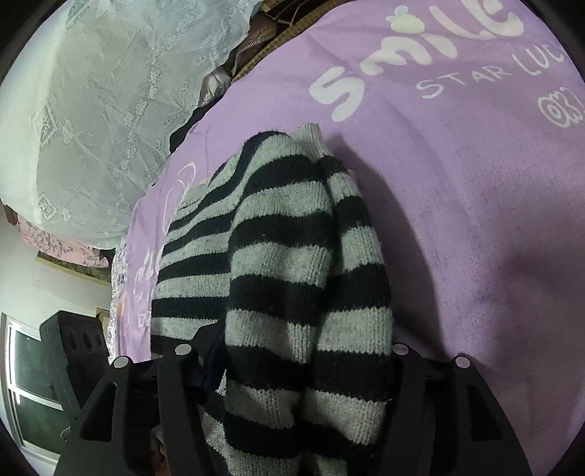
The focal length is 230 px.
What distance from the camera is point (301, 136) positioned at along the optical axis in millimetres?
117

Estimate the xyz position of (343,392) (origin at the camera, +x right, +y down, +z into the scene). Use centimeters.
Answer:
(1.7, 4.9, 6.4)

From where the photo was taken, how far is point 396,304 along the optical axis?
91 mm

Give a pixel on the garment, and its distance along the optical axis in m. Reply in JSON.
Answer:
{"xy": [285, 264], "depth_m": 0.087}

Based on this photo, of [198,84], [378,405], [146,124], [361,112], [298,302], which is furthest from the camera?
[146,124]

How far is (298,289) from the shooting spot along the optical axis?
8.2 centimetres

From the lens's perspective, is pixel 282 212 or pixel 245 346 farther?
pixel 282 212

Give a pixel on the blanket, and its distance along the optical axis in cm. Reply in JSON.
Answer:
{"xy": [475, 201], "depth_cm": 7.3}

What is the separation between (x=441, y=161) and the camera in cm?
8.8

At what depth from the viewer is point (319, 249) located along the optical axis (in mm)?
85

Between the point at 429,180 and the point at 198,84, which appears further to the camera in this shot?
the point at 198,84

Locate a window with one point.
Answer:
(29, 384)

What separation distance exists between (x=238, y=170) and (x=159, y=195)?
45.1 centimetres

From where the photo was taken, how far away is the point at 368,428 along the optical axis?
0.177 ft

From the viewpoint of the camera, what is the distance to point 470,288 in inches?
2.57

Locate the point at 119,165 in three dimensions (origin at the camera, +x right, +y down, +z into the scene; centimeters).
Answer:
(-60.0, -28.7, 56.6)

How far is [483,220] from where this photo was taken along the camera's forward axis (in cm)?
6.8

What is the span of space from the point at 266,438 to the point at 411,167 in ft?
0.45

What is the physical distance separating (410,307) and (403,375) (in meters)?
0.03
